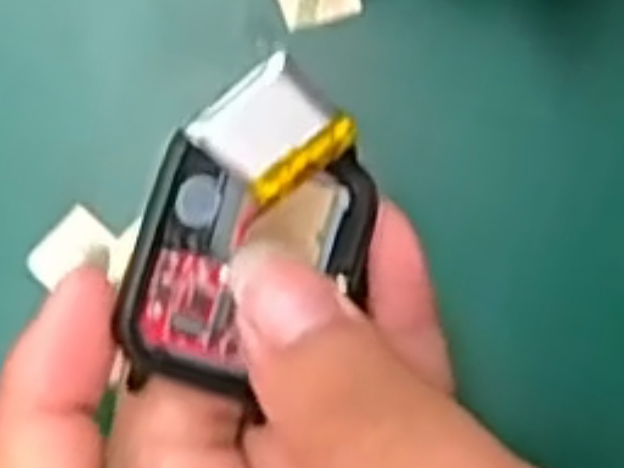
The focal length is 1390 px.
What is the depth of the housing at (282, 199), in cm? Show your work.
Edges: (287, 56), (178, 385)
Actual size ≈ 5.5 cm
Size in pixels = √((287 − 178)² + (385 − 56)²) = 347 px
Distance from the camera = focal length × actual size / size in pixels = 1390 × 5.5 / 347 = 22.0 cm
